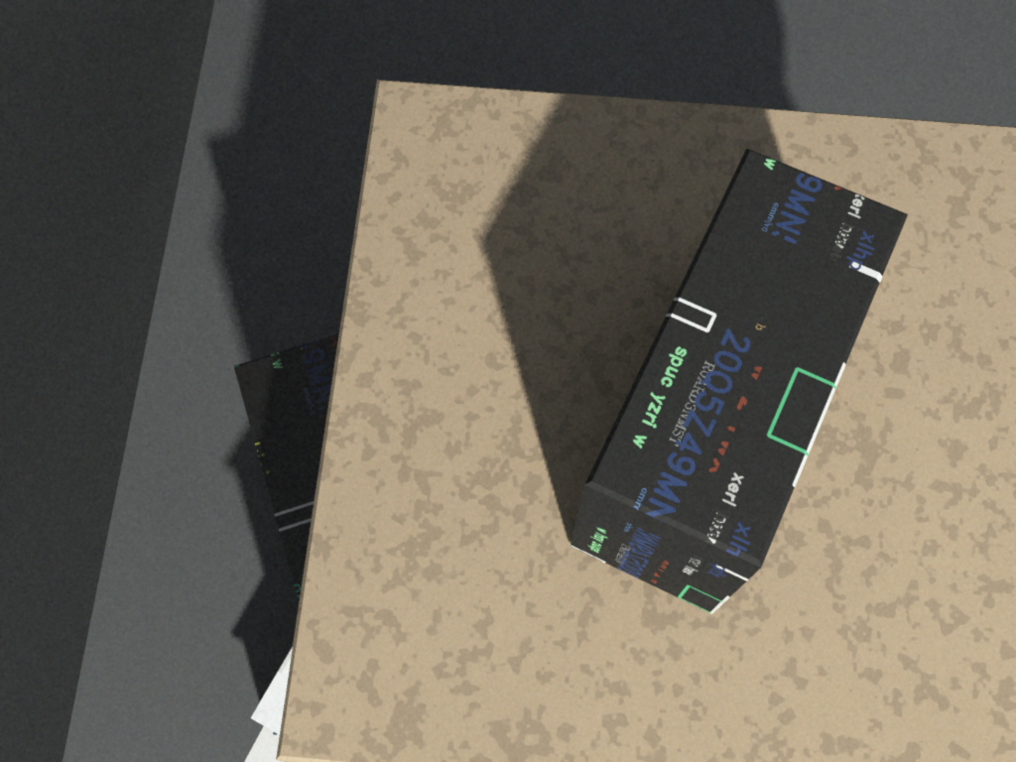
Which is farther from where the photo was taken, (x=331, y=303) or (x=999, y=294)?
(x=331, y=303)

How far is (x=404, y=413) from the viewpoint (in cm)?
23.0

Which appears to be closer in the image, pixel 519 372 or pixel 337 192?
pixel 519 372

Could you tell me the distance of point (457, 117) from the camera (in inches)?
10.00

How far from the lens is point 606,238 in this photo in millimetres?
244

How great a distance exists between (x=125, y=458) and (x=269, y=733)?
108 mm

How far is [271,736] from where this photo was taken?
0.303 metres

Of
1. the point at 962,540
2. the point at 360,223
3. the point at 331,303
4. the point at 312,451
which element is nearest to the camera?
the point at 962,540

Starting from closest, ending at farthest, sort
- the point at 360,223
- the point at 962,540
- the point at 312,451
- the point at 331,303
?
the point at 962,540 → the point at 360,223 → the point at 312,451 → the point at 331,303

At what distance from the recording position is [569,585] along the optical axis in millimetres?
218

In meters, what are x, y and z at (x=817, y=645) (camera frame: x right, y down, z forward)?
(0.057, 0.049, 0.215)

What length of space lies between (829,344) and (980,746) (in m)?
0.082

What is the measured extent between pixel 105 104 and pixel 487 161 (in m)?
0.139

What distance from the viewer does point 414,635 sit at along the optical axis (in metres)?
0.215

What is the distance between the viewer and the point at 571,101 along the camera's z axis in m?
0.255

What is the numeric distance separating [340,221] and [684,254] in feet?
0.589

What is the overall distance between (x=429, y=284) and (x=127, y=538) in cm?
16.8

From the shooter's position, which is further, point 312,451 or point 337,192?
point 337,192

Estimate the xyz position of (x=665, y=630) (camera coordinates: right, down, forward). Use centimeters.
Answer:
(2.9, 4.7, 21.6)

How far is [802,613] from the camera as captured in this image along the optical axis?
217mm

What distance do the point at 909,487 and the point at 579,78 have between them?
0.766 feet

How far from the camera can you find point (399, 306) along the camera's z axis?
0.238 meters

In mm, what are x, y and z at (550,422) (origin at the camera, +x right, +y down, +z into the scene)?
(8, 8, 230)
